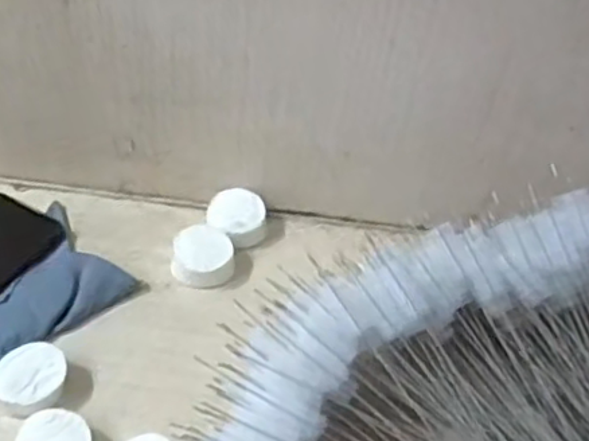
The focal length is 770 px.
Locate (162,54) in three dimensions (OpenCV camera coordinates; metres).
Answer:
(-0.100, -0.125, 0.577)

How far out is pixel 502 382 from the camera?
1.790 feet

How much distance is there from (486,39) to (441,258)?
0.524 ft

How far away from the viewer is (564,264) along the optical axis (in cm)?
56.5

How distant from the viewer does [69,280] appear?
23.15 inches

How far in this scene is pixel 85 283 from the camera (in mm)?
586

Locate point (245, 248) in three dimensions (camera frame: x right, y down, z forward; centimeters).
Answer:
(-4.2, 2.3, 64.4)

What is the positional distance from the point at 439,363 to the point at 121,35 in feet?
1.069

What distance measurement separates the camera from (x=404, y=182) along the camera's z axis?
651mm

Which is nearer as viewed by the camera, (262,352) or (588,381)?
(262,352)

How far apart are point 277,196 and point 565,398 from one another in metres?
0.273

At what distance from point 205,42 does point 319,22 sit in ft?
0.281

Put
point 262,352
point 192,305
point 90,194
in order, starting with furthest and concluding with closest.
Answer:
1. point 90,194
2. point 192,305
3. point 262,352

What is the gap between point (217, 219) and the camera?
0.645 m

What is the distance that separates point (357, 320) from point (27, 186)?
0.325 meters

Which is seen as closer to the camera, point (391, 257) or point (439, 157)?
point (391, 257)

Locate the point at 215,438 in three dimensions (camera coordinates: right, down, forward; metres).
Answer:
(-0.048, 0.132, 0.467)

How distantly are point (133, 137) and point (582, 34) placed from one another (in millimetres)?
348

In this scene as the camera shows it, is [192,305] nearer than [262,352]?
No

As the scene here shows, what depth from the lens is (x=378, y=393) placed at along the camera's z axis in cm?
51.6

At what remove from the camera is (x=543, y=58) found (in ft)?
1.866

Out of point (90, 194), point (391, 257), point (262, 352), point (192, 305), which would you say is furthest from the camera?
point (90, 194)

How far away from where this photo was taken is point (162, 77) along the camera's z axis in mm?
594
